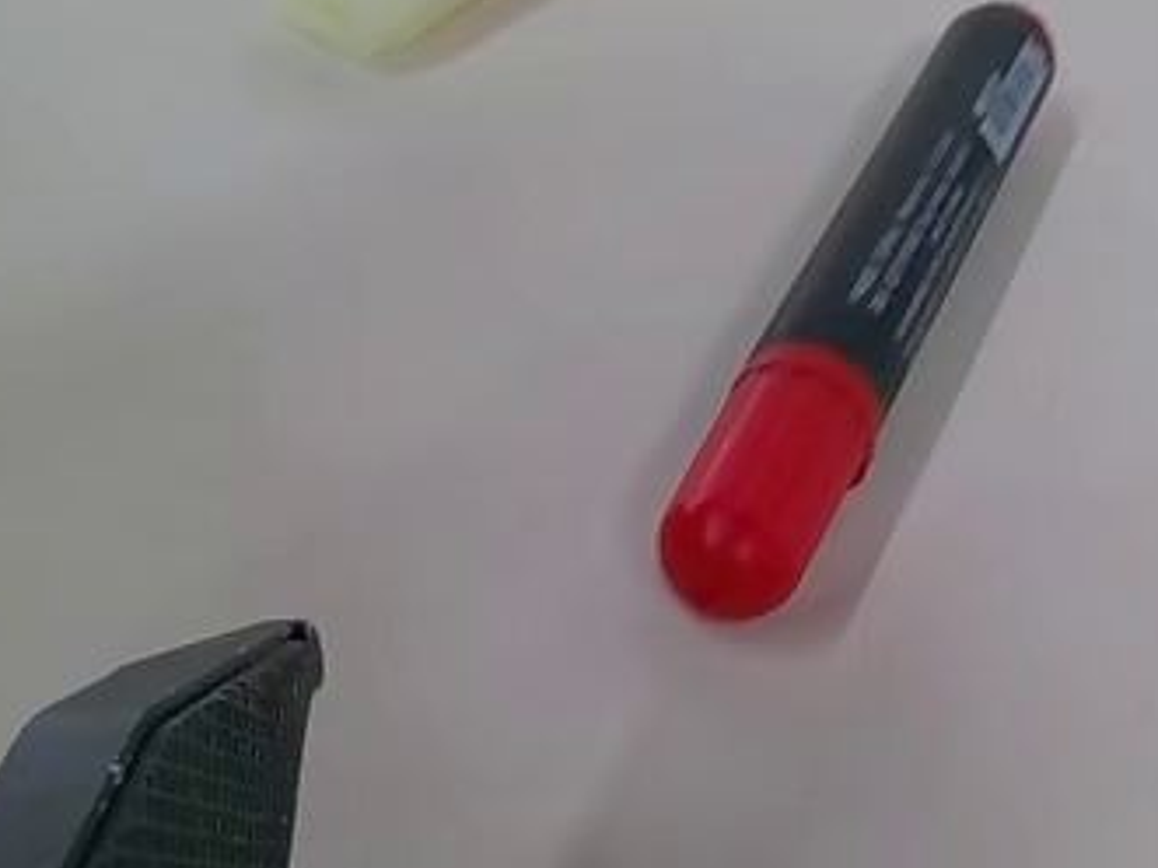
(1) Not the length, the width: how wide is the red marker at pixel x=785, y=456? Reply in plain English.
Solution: Just about 17 mm.
